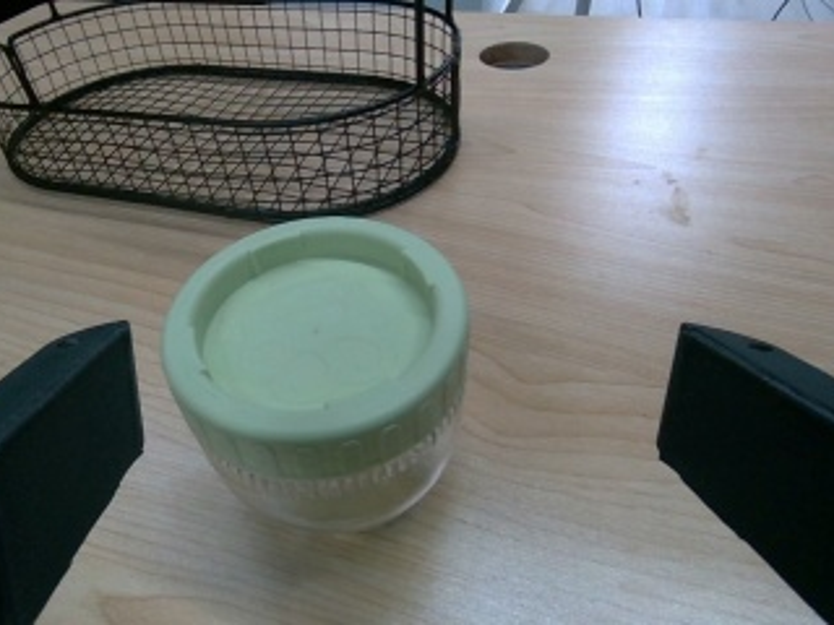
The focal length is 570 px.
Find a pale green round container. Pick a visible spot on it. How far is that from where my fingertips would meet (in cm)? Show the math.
Where the fingertips would meet: pixel (393, 345), depth ≈ 11.2 cm
Pale green round container: pixel (316, 334), depth ≈ 15.2 cm
Forward = object depth − fingertip depth = 15.2 − 11.2 = 4.0 cm
Right of the fingertips ≈ -1.7 cm
Down from the fingertips ≈ 0.0 cm
Total distance = √(forward² + right² + down²) = √(4.0² + (-1.7)² + 0.0²) = 4.3 cm
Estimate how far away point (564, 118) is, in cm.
34.3
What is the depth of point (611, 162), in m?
0.31
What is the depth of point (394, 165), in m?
0.32
